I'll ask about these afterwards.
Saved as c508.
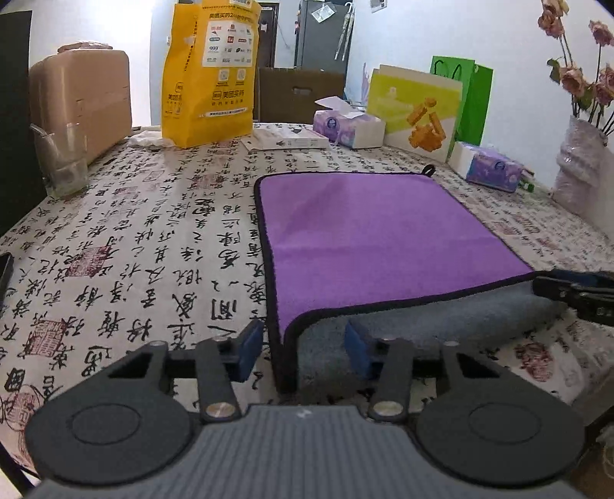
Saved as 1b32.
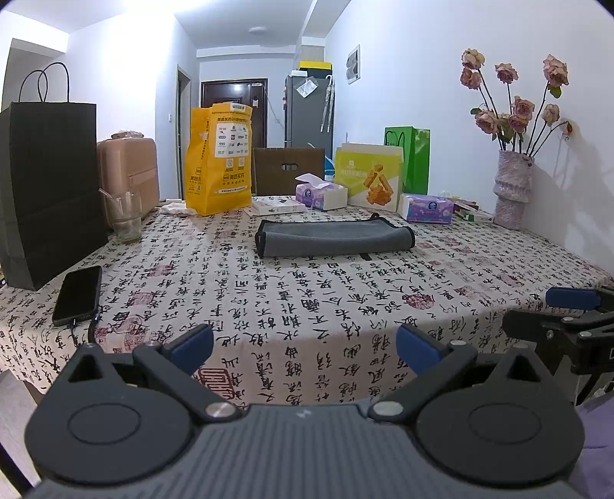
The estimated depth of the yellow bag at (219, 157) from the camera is 28in.
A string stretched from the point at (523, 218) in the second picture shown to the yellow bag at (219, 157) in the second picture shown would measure 38in.
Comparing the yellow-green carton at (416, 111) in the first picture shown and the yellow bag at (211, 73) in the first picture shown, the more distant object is the yellow-green carton.
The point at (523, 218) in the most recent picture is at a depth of 30in.
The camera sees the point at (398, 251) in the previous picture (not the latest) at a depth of 10in.
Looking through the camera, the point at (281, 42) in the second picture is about 145in away.
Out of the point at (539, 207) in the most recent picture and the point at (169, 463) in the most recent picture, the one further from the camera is the point at (539, 207) in the most recent picture.
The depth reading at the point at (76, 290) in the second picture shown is 13in.
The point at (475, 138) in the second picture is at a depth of 39in.
